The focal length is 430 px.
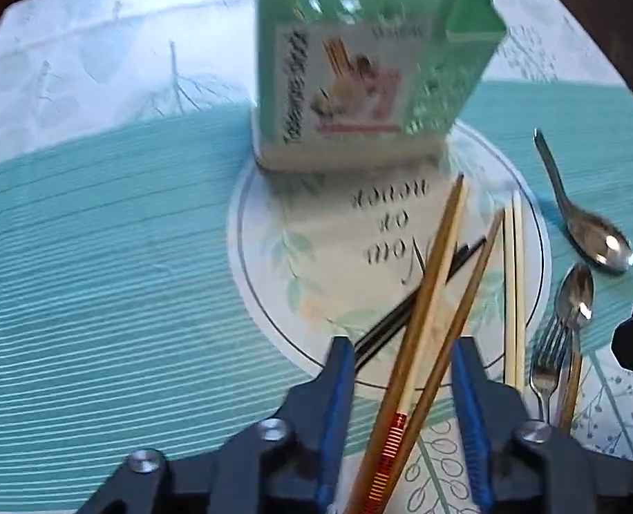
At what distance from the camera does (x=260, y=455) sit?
0.243 ft

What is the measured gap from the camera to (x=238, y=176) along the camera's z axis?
0.853 feet

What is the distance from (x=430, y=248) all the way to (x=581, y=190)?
0.482ft

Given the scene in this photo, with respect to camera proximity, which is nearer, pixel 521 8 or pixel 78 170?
pixel 78 170

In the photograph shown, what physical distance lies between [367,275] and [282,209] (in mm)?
64

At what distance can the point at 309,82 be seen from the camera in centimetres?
19.3

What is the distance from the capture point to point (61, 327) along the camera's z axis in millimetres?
214

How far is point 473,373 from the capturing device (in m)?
0.099

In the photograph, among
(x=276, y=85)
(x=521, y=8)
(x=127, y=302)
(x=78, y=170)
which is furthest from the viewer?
(x=521, y=8)

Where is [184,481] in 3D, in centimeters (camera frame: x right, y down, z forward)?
(-2.8, 4.3, 7.2)

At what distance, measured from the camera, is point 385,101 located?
0.210 m

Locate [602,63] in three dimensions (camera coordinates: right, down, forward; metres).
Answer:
(0.313, -0.222, 0.363)

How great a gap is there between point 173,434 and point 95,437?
47 millimetres

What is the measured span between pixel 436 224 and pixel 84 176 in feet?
0.770

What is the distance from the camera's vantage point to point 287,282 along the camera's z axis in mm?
236

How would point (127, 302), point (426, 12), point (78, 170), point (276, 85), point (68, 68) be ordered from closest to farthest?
point (426, 12) → point (276, 85) → point (127, 302) → point (78, 170) → point (68, 68)

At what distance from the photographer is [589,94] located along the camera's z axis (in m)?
0.335

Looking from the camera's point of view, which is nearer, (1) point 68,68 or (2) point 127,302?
(2) point 127,302

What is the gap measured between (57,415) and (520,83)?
426mm

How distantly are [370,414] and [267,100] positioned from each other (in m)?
0.170

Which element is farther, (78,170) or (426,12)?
(78,170)

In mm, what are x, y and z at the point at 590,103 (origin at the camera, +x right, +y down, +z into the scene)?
(259, -151, 329)

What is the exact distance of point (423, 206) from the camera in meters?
0.263
